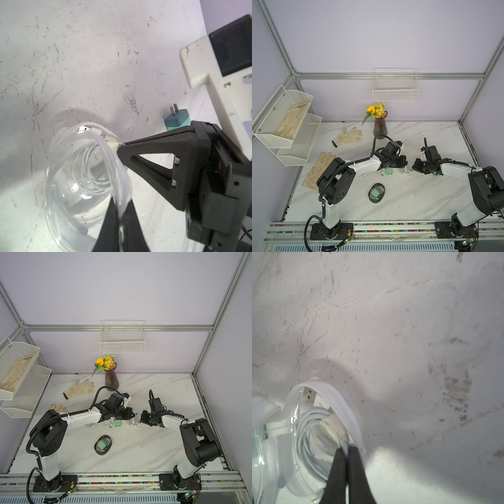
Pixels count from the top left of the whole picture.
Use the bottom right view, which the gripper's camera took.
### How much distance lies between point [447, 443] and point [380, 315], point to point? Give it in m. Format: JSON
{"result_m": 0.087}

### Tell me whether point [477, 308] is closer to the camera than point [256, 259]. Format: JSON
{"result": true}

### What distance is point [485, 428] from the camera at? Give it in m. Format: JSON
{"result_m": 0.093}

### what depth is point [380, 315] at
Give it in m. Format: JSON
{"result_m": 0.102}

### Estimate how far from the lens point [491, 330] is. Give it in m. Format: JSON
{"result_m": 0.088}

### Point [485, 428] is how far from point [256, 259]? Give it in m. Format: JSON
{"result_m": 0.253}

